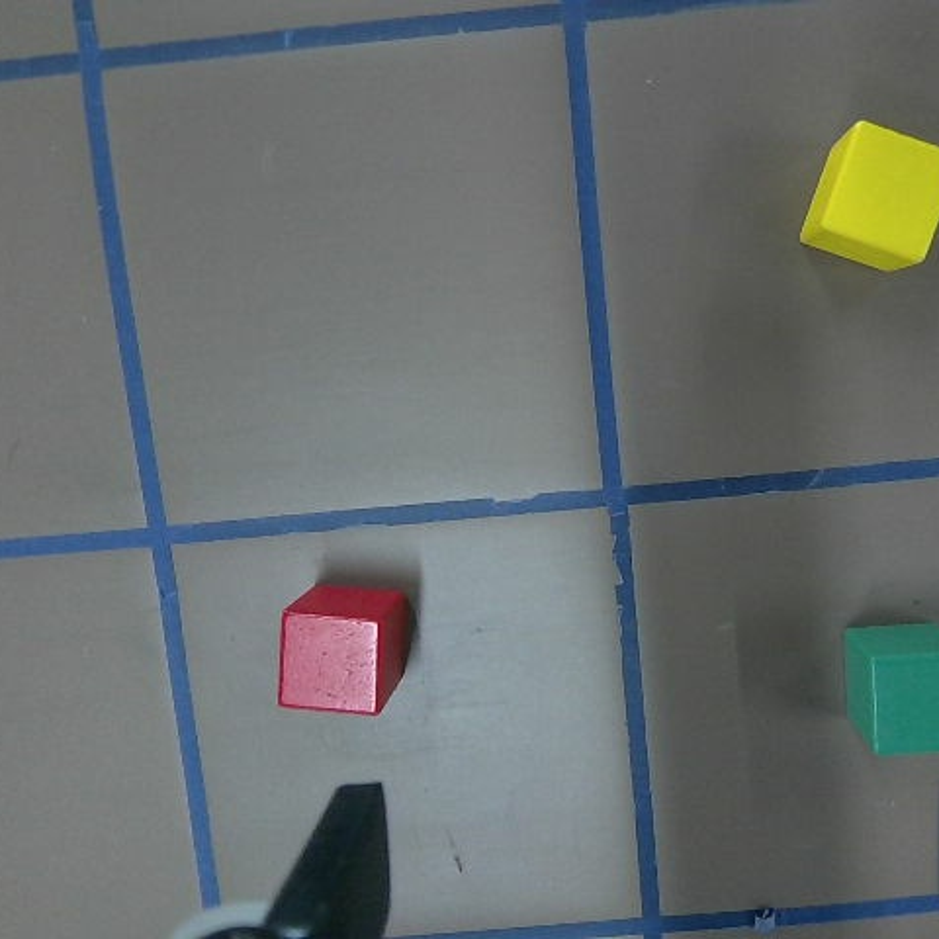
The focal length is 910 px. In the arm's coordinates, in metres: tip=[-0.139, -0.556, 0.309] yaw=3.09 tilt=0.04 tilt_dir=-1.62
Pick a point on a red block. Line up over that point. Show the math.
Red block: pixel (343, 634)
Where the gripper would land: (615, 541)
Error right in the image ~ -0.129 m
Error up in the image ~ -0.035 m
Image right, in the arm's axes = (cos(yaw), sin(yaw)) = (cos(3.09), sin(3.09)) = (-0.999, 0.052)
Image up, in the arm's axes = (-sin(yaw), cos(yaw)) = (-0.052, -0.999)
Move = error right * image right + error up * image up = -0.129 * (-0.999, 0.052) + (-0.035) * (-0.052, -0.999) = (0.131, 0.028) m
New position = tip + move = (-0.139, -0.556) + (0.131, 0.028) = (-0.008, -0.528) m
Length of the move = sqrt(0.131**2 + 0.028**2) = 0.134 m
Lined up before moving (within 0.02 m)? 0.134 >= 0.02, so no
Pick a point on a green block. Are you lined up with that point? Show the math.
Green block: pixel (908, 673)
Where the gripper would land: (615, 541)
Error right in the image ~ 0.135 m
Error up in the image ~ -0.058 m
Image right, in the arm's axes = (cos(yaw), sin(yaw)) = (cos(3.09), sin(3.09)) = (-0.999, 0.052)
Image up, in the arm's axes = (-sin(yaw), cos(yaw)) = (-0.052, -0.999)
Move = error right * image right + error up * image up = 0.135 * (-0.999, 0.052) + (-0.058) * (-0.052, -0.999) = (-0.132, 0.065) m
New position = tip + move = (-0.139, -0.556) + (-0.132, 0.065) = (-0.271, -0.491) m
Length of the move = sqrt((-0.132)**2 + 0.065**2) = 0.147 m
Lined up (within 0.02 m)? 0.147 >= 0.02, so no
